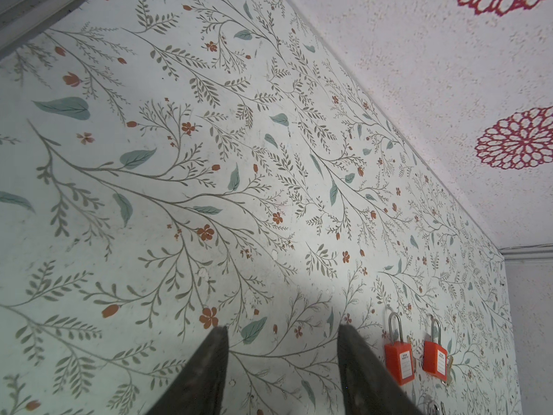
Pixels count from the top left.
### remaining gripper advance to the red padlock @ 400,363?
0.140 m

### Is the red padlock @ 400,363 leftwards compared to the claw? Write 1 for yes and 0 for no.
0

